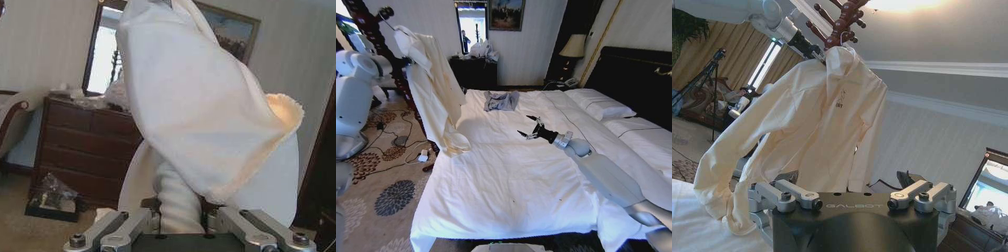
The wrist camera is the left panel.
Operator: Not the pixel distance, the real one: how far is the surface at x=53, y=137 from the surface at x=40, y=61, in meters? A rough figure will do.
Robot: roughly 0.81 m
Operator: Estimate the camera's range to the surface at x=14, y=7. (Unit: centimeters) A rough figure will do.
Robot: roughly 296 cm
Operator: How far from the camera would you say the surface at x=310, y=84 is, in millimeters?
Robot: roughly 3510 mm
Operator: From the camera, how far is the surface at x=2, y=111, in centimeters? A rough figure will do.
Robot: roughly 241 cm
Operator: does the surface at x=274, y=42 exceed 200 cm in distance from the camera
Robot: yes
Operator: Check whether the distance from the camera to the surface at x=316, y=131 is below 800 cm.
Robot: yes
